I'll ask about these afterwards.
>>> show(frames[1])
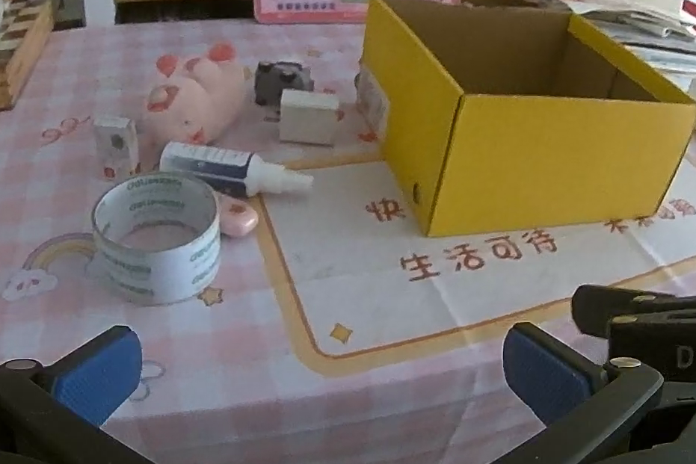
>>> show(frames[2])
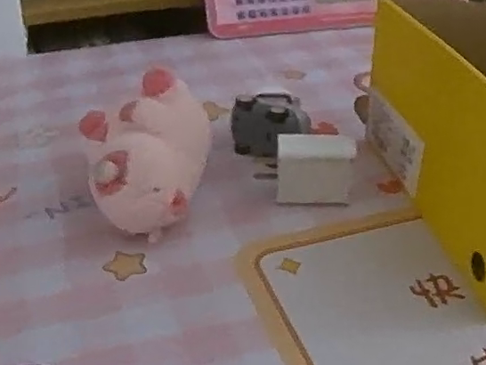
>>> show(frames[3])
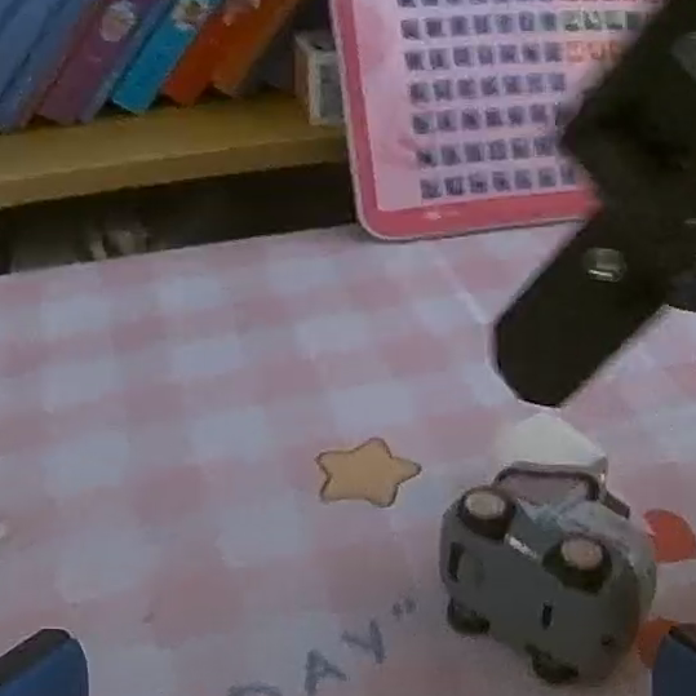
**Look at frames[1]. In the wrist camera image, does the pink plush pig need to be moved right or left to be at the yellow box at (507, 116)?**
right

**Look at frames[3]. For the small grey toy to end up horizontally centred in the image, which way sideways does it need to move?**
left

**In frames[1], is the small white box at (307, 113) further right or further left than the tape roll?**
right

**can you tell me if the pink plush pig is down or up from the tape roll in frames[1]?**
up

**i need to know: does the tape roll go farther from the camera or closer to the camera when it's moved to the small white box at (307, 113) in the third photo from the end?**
farther

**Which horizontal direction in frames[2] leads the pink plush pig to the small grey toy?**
right

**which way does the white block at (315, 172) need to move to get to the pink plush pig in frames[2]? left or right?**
left

